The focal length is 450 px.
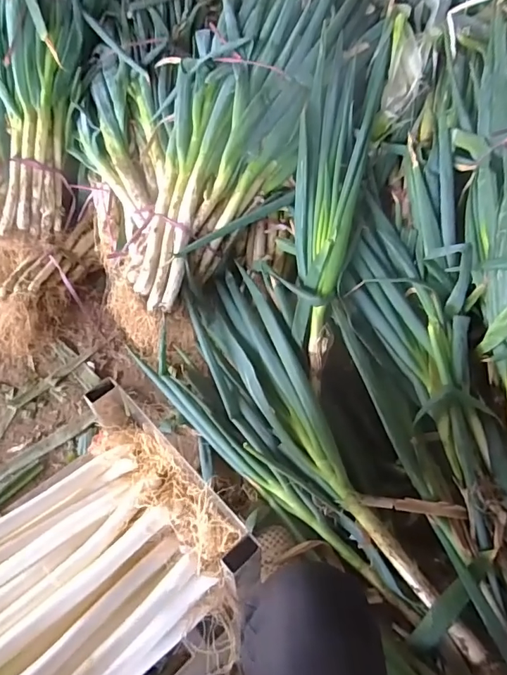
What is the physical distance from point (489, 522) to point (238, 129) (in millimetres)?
860

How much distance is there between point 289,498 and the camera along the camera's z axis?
0.857m

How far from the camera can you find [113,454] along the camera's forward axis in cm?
63.2

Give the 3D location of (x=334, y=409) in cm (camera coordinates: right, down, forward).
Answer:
(16.1, 14.4, 90.0)

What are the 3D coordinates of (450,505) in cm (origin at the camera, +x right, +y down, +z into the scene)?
(34.3, 29.3, 78.6)

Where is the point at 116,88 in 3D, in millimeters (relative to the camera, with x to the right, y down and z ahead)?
(-312, -568, 1031)

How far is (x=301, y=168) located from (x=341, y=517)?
68.7 cm

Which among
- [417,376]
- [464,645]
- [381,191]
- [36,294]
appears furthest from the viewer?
[36,294]

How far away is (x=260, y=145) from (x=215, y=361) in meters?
0.457

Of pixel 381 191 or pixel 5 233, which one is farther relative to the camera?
pixel 5 233

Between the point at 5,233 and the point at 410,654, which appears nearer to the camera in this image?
the point at 410,654

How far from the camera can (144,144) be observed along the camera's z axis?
3.469 ft

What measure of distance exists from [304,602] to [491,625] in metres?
0.495

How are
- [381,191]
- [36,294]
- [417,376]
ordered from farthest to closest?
[36,294]
[381,191]
[417,376]

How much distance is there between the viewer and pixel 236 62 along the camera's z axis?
0.943m

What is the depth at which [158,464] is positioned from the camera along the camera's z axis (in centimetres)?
59.0

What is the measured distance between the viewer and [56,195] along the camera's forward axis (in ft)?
3.856

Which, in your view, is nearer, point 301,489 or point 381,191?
point 301,489

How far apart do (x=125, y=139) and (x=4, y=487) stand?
796mm

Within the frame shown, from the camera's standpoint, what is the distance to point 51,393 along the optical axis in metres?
1.022

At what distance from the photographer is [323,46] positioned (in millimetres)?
912

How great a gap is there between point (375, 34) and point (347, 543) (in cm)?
102.6

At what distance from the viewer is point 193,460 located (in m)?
0.938
